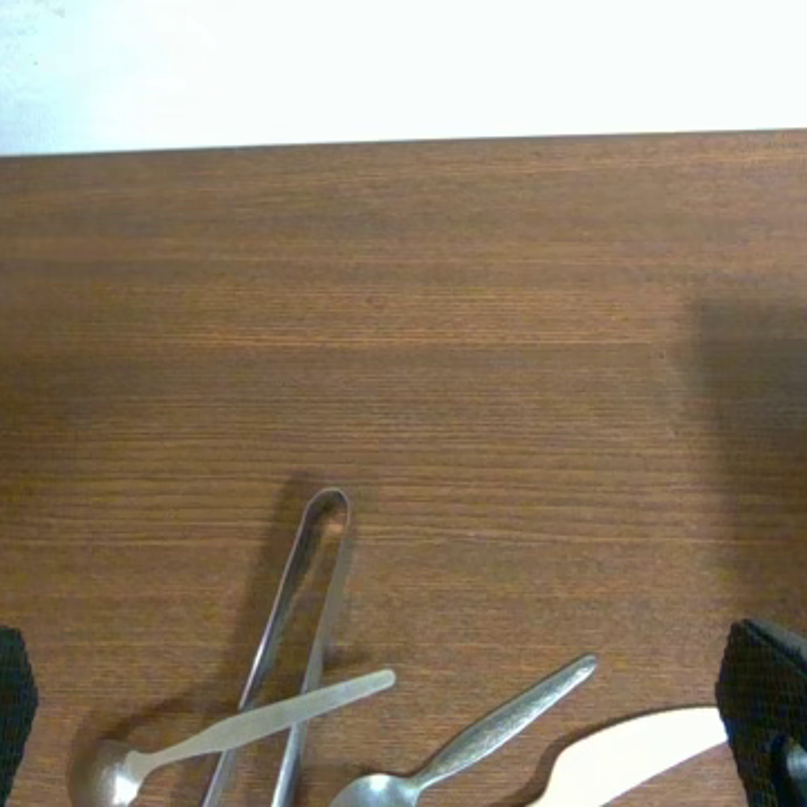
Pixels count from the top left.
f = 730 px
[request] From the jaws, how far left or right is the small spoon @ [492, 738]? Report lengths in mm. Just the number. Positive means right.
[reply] 45
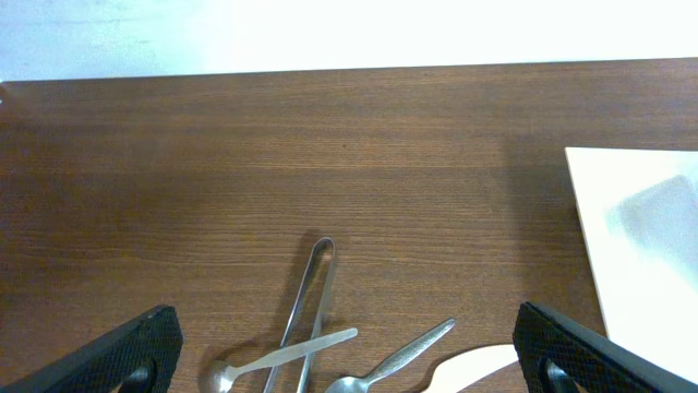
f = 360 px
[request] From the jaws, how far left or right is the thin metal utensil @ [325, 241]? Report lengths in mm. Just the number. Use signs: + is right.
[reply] -24
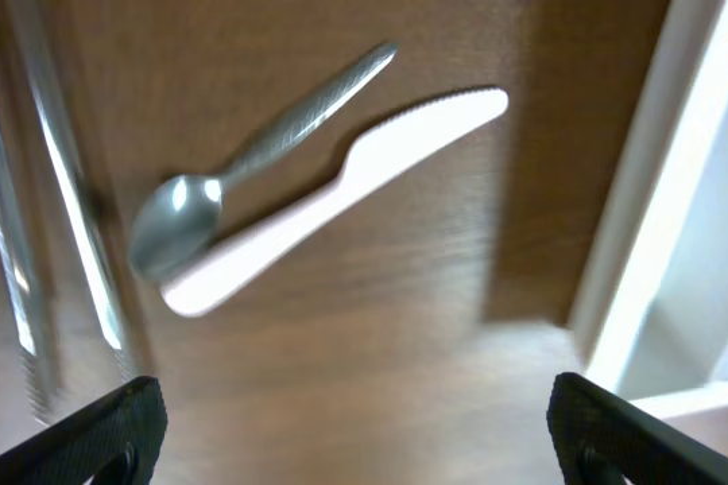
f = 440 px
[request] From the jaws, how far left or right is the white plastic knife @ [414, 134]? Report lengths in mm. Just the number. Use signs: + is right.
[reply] 24
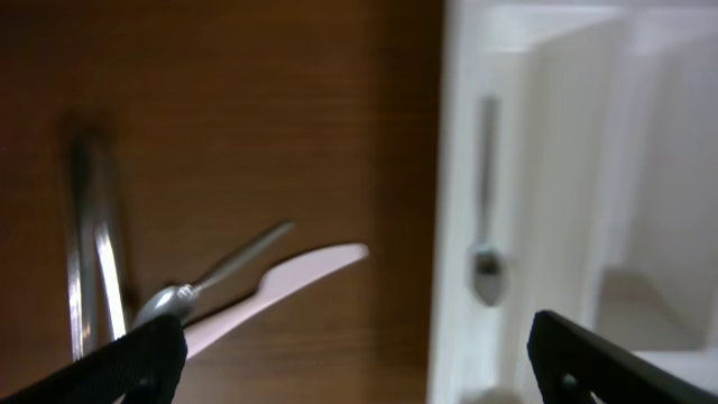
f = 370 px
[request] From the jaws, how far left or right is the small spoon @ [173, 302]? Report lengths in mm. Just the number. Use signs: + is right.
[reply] -138
